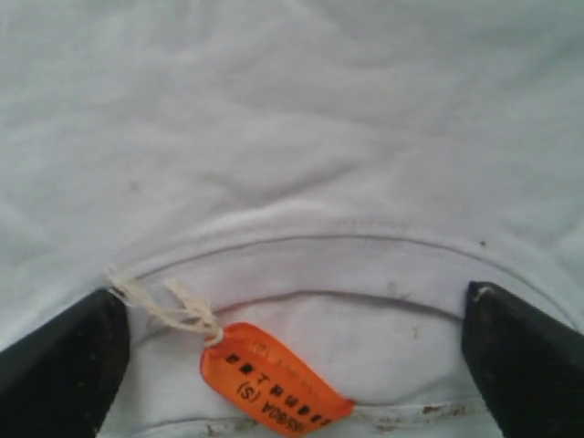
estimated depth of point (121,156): 10.9 cm
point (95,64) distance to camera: 10.2 cm
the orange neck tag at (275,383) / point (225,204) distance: 4.8 cm
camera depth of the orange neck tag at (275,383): 11.6 cm
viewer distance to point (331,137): 11.1 cm
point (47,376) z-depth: 8.4 cm
